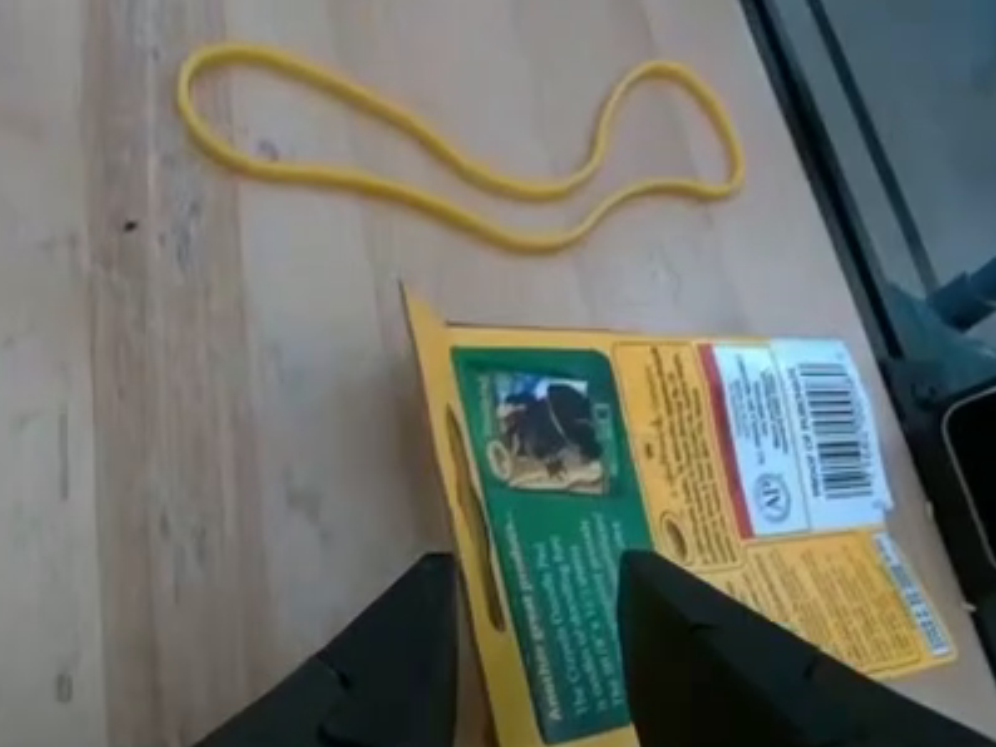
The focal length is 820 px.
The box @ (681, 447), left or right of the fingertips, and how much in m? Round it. 0.03 to the right
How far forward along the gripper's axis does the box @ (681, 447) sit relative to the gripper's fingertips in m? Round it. 0.04
